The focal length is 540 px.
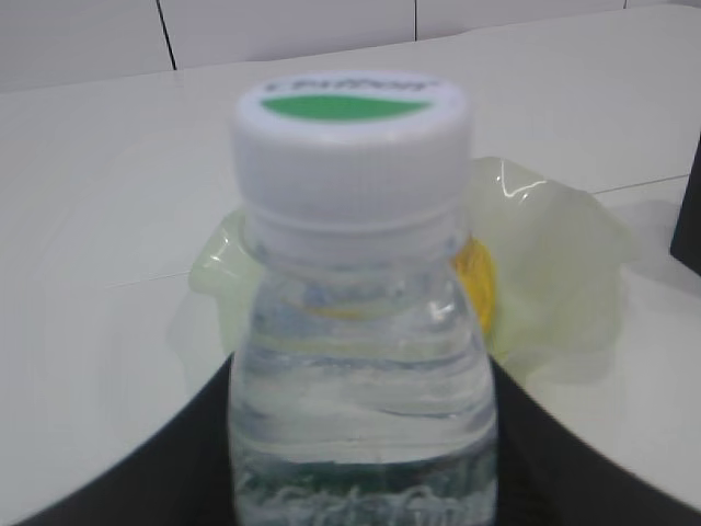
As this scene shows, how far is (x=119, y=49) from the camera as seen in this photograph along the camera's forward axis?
2.618 ft

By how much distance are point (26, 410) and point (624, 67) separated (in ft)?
2.28

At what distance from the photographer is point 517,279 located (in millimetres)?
316

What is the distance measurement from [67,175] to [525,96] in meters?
0.48

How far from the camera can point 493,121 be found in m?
0.55

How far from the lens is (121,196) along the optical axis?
0.48 m

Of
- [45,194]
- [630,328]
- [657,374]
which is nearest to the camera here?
[657,374]

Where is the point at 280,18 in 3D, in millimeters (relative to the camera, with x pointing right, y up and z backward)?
(-106, 346, -824)

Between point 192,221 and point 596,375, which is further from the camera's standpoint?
point 192,221

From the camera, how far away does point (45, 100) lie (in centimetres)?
75.4

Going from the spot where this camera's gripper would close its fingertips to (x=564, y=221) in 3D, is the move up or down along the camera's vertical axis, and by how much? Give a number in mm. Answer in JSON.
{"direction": "up", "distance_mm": 45}

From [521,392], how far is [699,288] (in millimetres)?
270

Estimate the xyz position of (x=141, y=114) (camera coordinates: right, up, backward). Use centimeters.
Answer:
(-25.7, 16.1, -66.6)

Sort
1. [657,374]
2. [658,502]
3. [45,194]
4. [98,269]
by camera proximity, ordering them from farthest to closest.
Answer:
[45,194] > [98,269] > [657,374] > [658,502]

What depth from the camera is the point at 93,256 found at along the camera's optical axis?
0.39 metres

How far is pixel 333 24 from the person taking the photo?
84.6 cm

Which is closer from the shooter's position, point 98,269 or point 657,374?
point 657,374

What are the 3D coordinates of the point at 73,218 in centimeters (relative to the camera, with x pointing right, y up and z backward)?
(-22.8, 2.2, -44.7)

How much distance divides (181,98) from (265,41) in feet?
0.65

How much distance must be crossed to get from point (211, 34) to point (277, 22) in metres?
0.10

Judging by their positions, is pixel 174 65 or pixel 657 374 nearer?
pixel 657 374

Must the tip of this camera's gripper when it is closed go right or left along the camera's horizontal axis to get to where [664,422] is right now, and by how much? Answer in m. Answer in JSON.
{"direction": "right", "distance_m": 0.134}

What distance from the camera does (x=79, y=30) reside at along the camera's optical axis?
30.43 inches

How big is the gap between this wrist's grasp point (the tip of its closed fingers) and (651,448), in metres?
0.17

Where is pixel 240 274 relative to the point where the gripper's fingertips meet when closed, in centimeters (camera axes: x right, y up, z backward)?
(-6.2, 1.6, -17.0)

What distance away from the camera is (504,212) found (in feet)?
1.08

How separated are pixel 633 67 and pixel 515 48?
171mm
